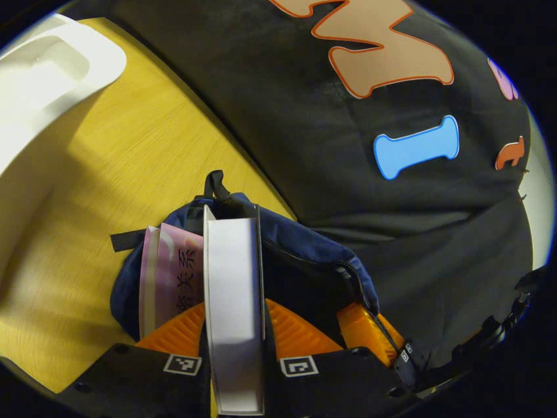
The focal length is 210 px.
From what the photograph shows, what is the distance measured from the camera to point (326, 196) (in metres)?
0.629

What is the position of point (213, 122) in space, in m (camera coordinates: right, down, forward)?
(-0.159, -0.254, 0.479)

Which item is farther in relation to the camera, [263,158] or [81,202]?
[263,158]

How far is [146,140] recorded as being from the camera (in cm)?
29.0

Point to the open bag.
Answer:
[301, 248]

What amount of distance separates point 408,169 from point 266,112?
0.402 meters

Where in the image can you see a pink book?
(173,275)

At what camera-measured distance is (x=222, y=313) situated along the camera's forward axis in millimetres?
103

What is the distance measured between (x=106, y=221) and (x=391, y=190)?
0.665 meters

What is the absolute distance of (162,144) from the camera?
322 mm

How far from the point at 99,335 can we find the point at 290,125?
1.803 feet

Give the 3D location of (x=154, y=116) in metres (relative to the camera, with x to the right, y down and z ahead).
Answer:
(-0.229, -0.207, 0.318)

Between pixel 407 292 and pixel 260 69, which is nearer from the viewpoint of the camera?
pixel 260 69

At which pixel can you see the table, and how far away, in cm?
[117, 169], 22.9 cm

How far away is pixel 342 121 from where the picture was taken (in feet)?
1.383

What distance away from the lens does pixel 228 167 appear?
0.484 metres

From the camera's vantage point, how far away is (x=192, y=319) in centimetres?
10.1

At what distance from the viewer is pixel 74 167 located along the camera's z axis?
0.166 metres

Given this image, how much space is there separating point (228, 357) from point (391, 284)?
0.616 m

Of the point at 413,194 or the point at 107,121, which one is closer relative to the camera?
the point at 107,121
